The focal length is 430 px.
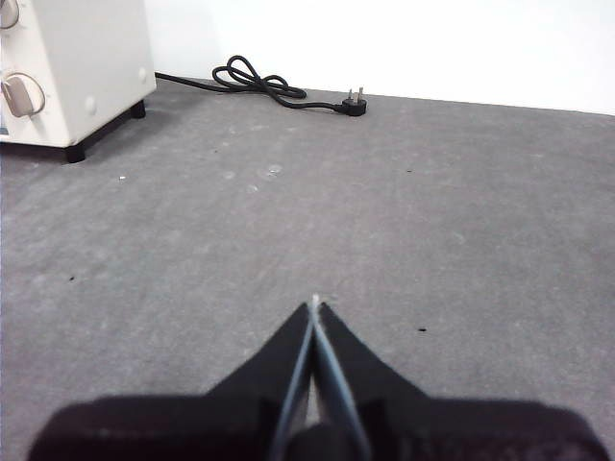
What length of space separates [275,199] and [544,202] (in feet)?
0.894

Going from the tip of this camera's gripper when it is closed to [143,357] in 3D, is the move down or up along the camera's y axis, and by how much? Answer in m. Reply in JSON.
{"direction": "down", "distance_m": 0.050}

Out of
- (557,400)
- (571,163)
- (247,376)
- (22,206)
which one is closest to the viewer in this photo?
(247,376)

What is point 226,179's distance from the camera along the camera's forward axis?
0.449m

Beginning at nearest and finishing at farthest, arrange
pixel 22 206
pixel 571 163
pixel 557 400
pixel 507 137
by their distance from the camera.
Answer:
pixel 557 400
pixel 22 206
pixel 571 163
pixel 507 137

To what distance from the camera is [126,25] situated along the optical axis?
1.628 feet

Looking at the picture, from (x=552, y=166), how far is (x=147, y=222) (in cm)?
45.2

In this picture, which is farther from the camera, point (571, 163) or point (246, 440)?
point (571, 163)

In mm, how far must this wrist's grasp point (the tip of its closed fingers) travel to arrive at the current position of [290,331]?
28

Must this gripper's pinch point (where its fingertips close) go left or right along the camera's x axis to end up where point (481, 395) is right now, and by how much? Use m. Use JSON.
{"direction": "right", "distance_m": 0.095}

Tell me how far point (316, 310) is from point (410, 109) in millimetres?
606

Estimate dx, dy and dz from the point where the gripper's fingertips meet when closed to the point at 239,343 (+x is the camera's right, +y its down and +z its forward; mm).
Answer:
(-47, 45, 137)

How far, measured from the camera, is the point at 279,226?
0.382m

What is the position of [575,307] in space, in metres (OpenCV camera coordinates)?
(0.187, 0.057, 0.314)

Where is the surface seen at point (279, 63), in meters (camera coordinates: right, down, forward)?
(-0.059, -0.272, 0.713)

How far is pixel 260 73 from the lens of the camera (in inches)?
28.59

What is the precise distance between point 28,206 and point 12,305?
0.447 ft

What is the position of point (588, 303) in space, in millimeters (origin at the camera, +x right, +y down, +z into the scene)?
(199, 55, 317)

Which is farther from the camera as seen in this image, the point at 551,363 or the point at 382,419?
the point at 551,363

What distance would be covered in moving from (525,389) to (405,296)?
0.311ft

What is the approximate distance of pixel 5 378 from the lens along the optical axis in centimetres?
23.6

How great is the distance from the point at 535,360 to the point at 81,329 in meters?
0.283

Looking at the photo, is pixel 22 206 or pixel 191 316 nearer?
pixel 191 316

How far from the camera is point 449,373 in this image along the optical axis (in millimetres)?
260

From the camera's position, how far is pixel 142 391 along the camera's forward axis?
237 millimetres

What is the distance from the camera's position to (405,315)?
0.298 meters

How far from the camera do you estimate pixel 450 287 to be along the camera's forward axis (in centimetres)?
32.4
